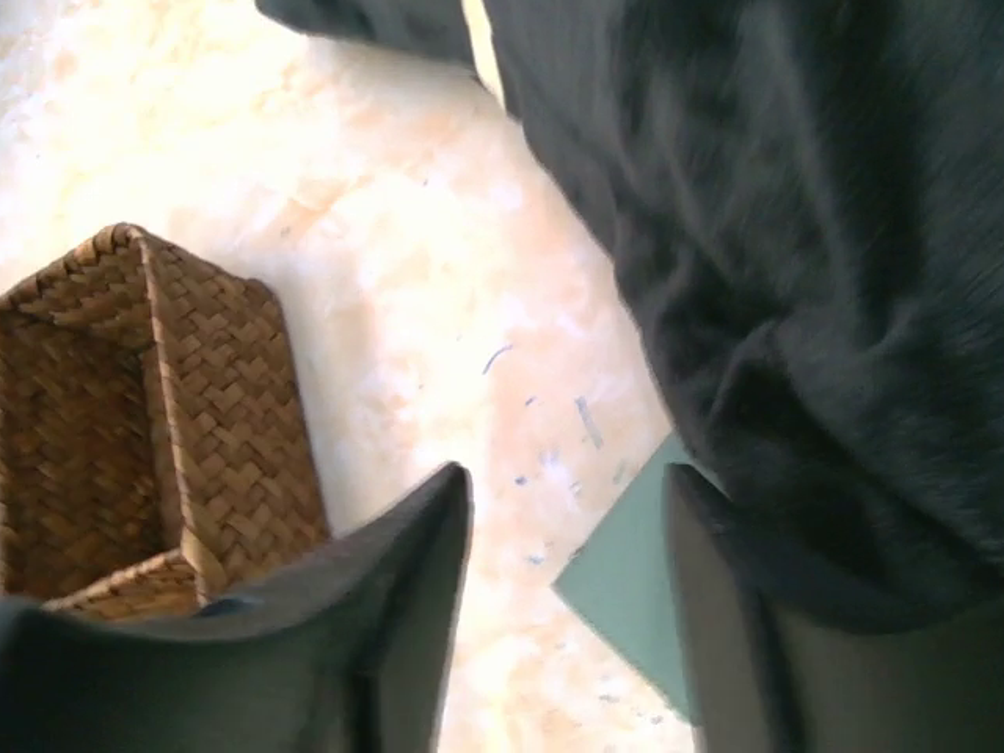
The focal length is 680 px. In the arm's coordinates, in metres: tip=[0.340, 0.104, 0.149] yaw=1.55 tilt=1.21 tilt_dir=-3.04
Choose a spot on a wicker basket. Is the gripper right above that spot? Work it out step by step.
Wicker basket: pixel (129, 360)
Going straight down, the gripper lands at: (676, 534)
Error right in the picture ≈ -0.294 m
Error up in the picture ≈ 0.098 m
Picture right, in the arm's axes = (cos(yaw), sin(yaw)) = (cos(1.55), sin(1.55)) = (0.021, 1.000)
Picture up, in the arm's axes = (-sin(yaw), cos(yaw)) = (-1.000, 0.021)
Move = error right × picture right + error up × picture up = -0.294 × (0.021, 1.000) + 0.098 × (-1.000, 0.021) = (-0.104, -0.292) m
Goal = tip + move = (0.340, 0.104) + (-0.104, -0.292) = (0.236, -0.188) m
Distance to move = √((-0.104)² + (-0.292)²) = 0.310 m
Lined up (within 0.02 m)? 0.310 ≥ 0.02, so no
